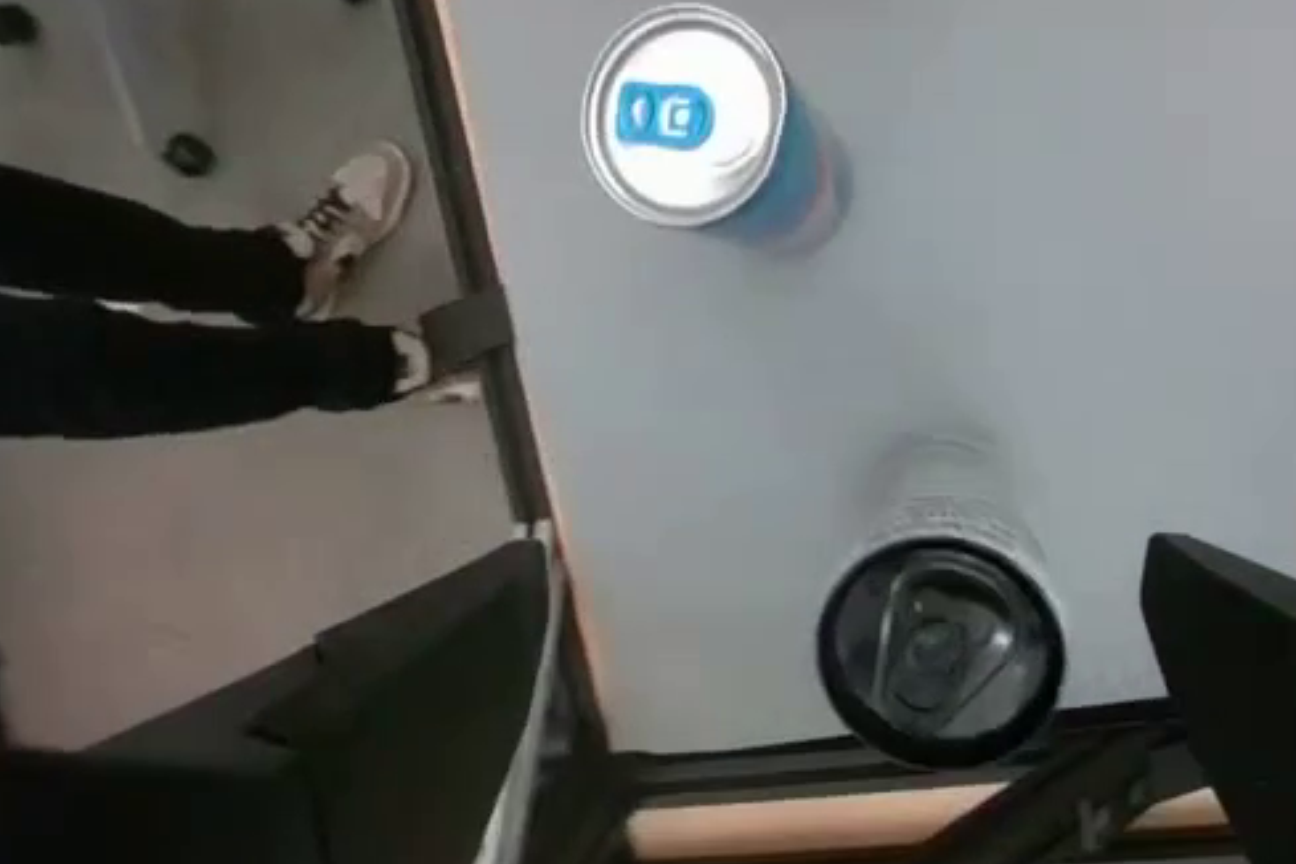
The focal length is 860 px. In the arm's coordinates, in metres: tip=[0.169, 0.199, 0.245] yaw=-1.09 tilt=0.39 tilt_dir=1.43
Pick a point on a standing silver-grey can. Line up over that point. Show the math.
Standing silver-grey can: pixel (942, 640)
Spot straight below the gripper: (966, 399)
Gap right in the image ≈ 0.007 m (measured in the arm's xy plane; from this camera angle, the point appears left of the landing spot)
Gap up in the image ≈ -0.042 m
Image right, in the arm's axes = (cos(yaw), sin(yaw)) = (cos(-1.09), sin(-1.09)) = (0.462, -0.887)
Image up, in the arm's axes = (-sin(yaw), cos(yaw)) = (0.887, 0.462)
Move = gap right × image right + gap up × image up = 0.007 × (0.462, -0.887) + (-0.042) × (0.887, 0.462) = (-0.034, -0.026) m
Goal = tip + move = (0.169, 0.199) + (-0.034, -0.026) = (0.135, 0.173) m
Length of the move = √((-0.034)² + (-0.026)²) = 0.043 m
Already lined up (within 0.02 m)? 0.043 ≥ 0.02, so no
